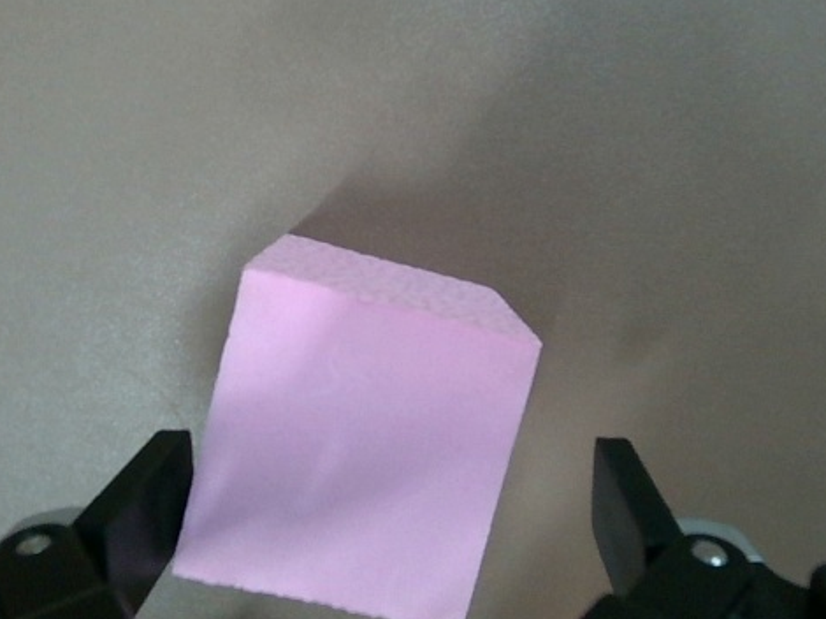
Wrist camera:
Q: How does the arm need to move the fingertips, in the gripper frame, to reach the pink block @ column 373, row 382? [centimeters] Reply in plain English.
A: 0.2 centimetres to the left, 3.3 centimetres up and 3.2 centimetres back, relative to the hand.
